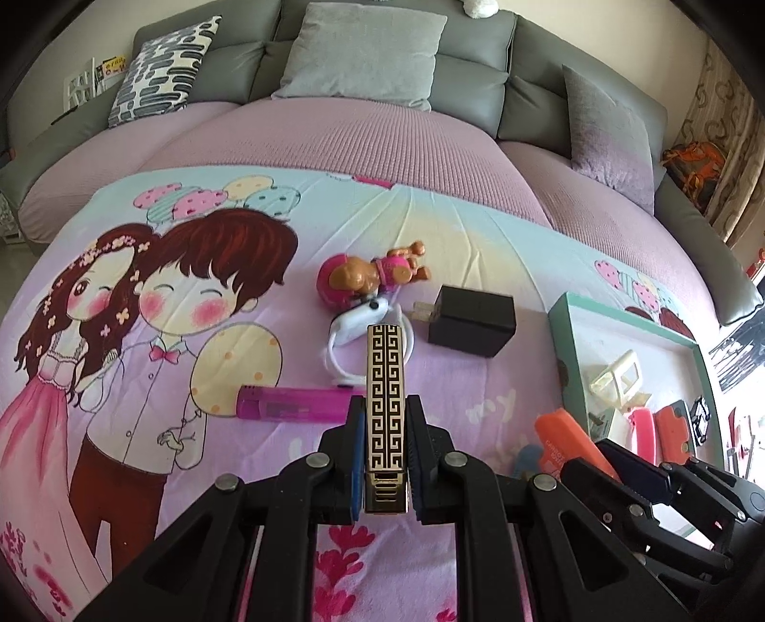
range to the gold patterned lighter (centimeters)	11
